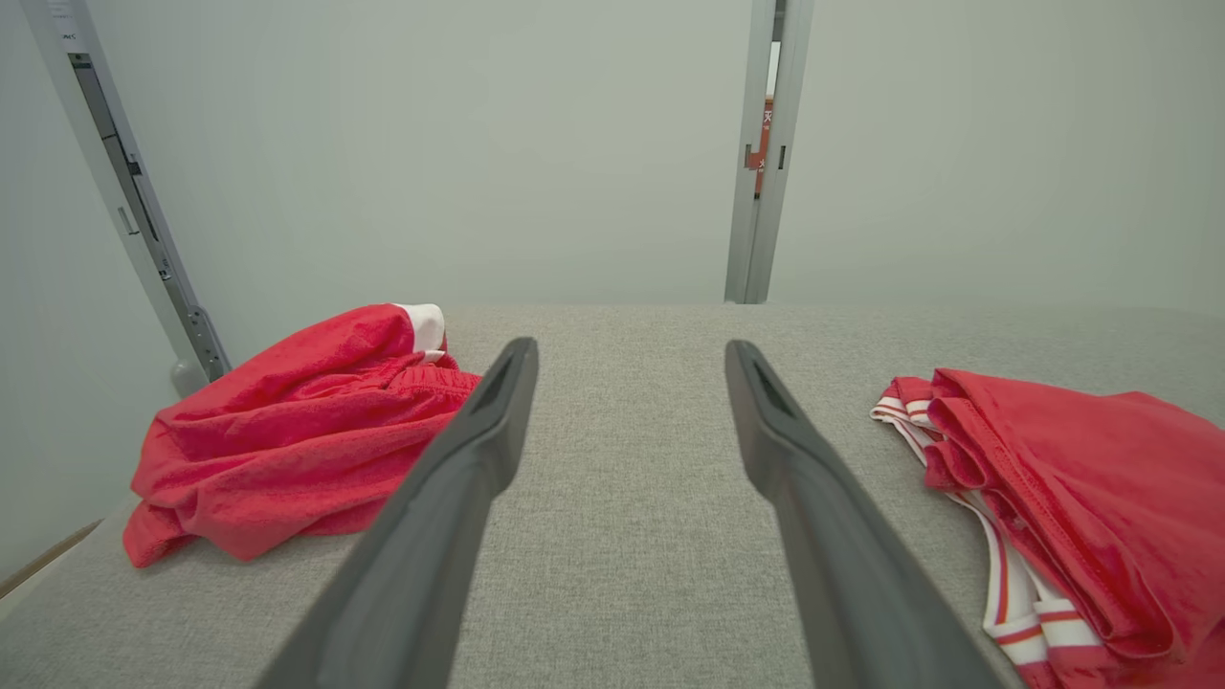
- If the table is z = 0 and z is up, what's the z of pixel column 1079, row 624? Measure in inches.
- approx. 0.6 inches
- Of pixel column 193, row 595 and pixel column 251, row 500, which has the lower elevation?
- pixel column 193, row 595
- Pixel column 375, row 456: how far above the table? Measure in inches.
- approx. 1.5 inches
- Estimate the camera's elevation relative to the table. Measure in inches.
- approx. 8.7 inches
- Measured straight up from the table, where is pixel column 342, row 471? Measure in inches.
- approx. 1.5 inches
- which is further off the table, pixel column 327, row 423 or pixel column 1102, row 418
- pixel column 327, row 423
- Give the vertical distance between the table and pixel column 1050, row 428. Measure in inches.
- approx. 1.4 inches
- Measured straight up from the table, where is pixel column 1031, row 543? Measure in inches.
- approx. 0.9 inches
